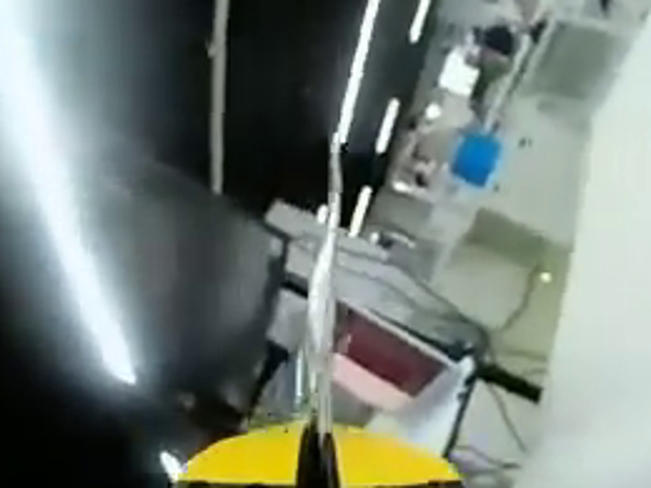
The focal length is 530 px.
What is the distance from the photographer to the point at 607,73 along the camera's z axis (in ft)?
5.970

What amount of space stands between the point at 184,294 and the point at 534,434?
0.612 metres

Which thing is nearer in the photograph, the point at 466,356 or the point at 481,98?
the point at 466,356

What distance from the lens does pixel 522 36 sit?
14.635ft

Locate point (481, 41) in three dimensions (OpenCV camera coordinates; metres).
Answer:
(1.516, -1.927, 4.677)

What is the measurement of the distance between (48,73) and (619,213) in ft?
8.257

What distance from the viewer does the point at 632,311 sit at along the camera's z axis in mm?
571

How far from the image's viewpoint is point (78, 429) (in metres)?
3.315

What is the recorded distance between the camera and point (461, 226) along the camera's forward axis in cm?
338.4

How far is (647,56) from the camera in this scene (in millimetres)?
862

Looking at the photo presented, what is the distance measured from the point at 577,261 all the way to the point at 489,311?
9.607 feet

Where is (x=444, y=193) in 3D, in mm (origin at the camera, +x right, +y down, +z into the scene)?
(811, -335, 3549)

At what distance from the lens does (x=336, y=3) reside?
166.65 inches

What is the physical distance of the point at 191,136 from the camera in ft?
11.503

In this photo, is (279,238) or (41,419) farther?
(41,419)

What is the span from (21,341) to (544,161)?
3047 millimetres

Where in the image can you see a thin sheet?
(324,344)

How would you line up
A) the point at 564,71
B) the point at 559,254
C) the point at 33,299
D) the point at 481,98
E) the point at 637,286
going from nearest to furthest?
the point at 637,286
the point at 564,71
the point at 33,299
the point at 559,254
the point at 481,98
